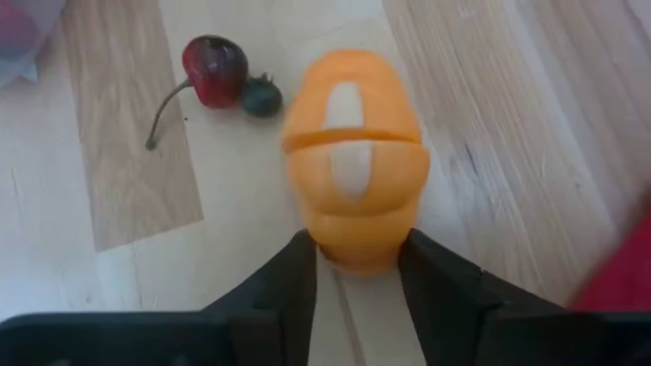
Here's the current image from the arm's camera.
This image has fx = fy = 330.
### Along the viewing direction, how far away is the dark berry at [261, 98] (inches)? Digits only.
4

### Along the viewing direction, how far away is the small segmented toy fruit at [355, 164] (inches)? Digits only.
3

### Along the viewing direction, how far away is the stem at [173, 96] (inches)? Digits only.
5

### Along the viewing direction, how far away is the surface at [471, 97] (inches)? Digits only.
4

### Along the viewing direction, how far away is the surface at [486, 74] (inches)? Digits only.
4

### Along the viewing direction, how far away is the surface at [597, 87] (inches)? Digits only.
4

